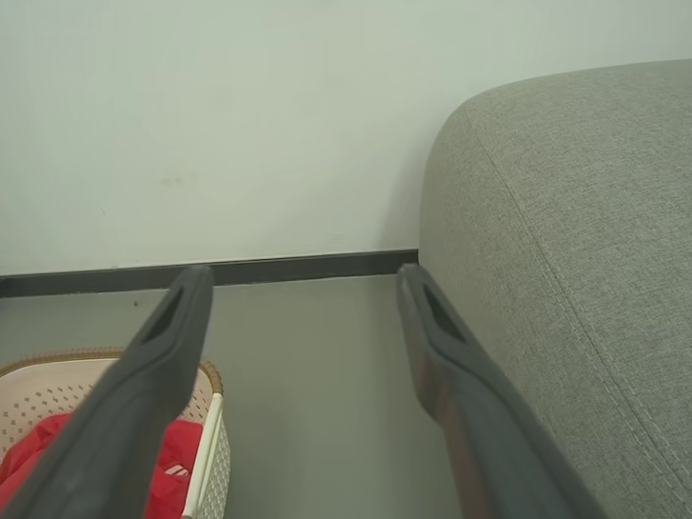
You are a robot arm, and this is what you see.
The spot at 607,490 appears at a camera distance of 209 millimetres.
From the camera's viewpoint, the closer of the spot at 547,93 and the spot at 662,388 is the spot at 662,388.
The camera sees the spot at 252,328 at a depth of 696 millimetres.
Relative to the camera, the spot at 15,401 sits at a depth of 501 millimetres.
The depth of the spot at 227,180 is 660 millimetres.
In camera coordinates, the spot at 273,384 has a depth of 619 millimetres.
